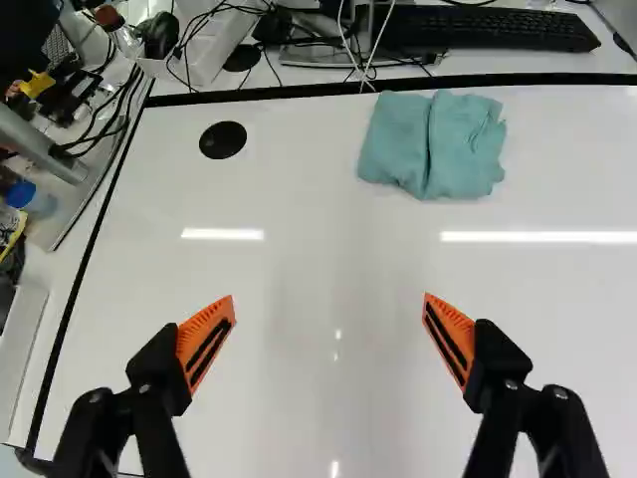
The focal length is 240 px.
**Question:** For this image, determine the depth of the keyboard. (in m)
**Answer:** 0.438 m.

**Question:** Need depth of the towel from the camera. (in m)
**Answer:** 0.367 m.

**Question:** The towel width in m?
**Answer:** 0.225 m.

